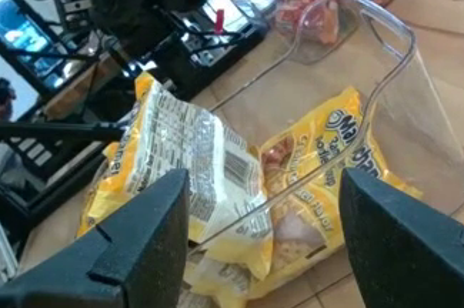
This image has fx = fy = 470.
Q1. How big is the sideways gap from the hand to the yellow Maruchan packet @ <194, 304>, and which way, in cm?
A1. Left by 3 centimeters.

Q2. Estimate the camera's range to the yellow Maruchan packet @ <194, 304>. I need it in cm.
A2. 31 centimeters.

Q3. Would you say the end effector should go up or down, in its camera view, to point directly at the yellow Maruchan packet @ <194, 304>?
A3. Down.

